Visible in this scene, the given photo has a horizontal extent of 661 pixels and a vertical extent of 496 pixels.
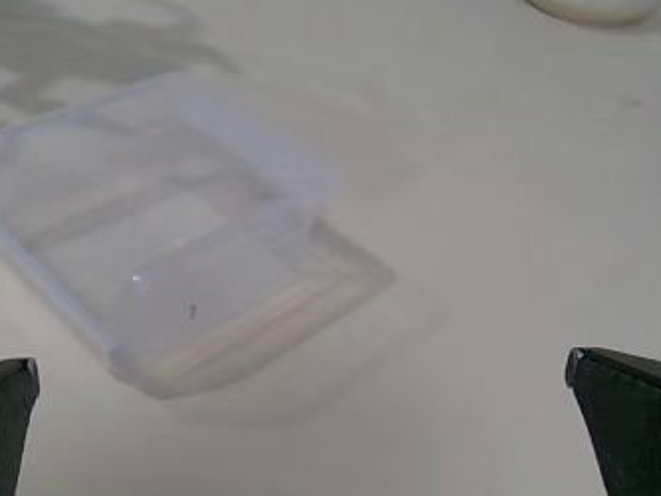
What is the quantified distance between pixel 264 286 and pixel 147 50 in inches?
7.91

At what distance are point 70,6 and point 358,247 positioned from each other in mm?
257

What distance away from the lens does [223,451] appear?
23.7cm

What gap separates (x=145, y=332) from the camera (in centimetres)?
25.7

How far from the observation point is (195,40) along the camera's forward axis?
0.452m

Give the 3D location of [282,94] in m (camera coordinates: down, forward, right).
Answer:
(-0.080, 0.417, -0.026)

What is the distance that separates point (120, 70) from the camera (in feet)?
1.361

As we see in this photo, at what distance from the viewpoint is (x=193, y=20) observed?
1.541 feet

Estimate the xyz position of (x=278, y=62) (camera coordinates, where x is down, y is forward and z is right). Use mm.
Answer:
(-102, 444, -29)

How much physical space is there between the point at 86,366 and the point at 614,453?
200mm

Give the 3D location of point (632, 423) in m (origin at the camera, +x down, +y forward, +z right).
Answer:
(0.020, 0.090, 0.034)

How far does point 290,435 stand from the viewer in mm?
247

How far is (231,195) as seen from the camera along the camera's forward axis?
0.344 m

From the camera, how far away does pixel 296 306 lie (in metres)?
0.294

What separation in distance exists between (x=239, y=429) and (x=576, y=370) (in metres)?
0.159

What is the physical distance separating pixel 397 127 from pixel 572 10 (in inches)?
7.92

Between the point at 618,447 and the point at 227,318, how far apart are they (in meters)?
0.204

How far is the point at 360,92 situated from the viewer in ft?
1.408
